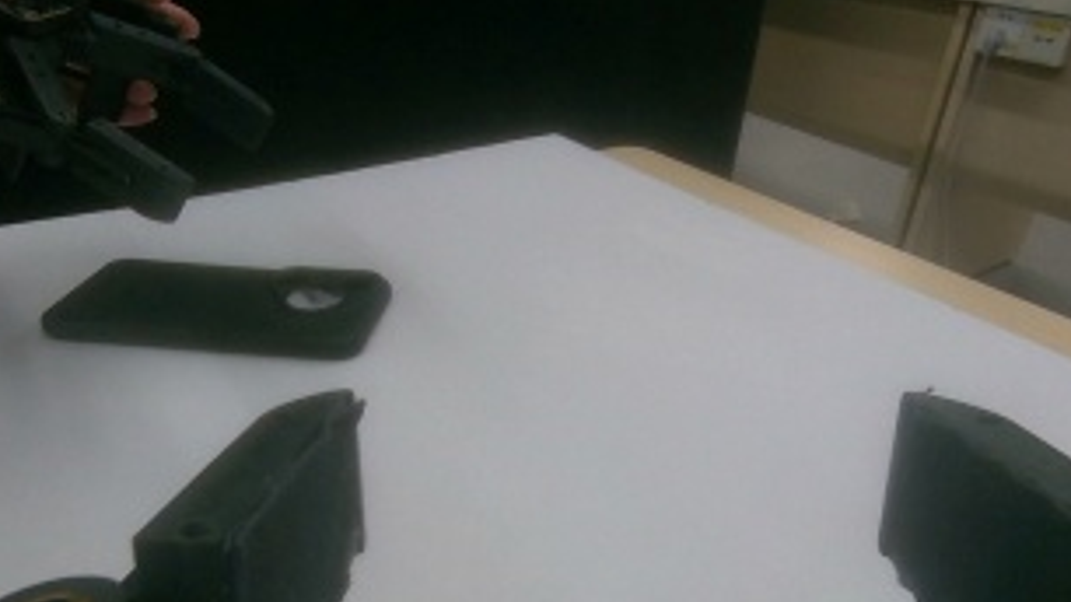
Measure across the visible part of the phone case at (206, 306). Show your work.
Actual span ≈ 16.9 cm
Edge pixels: (62, 297), (380, 317)
Apparent span = √((380 - 62)² + (317 - 297)²) = 319 px
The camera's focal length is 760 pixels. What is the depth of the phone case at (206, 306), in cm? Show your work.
Distance from the camera = focal length × actual span / apparent span = 760 × 16.9 / 319 = 40.3 cm
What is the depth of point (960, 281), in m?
0.521
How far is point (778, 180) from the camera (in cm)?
250.8
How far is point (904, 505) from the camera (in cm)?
9.6
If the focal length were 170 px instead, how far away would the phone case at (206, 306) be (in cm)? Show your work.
Distance from the camera = focal length × actual span / apparent span = 170 × 16.9 / 319 = 9.0 cm
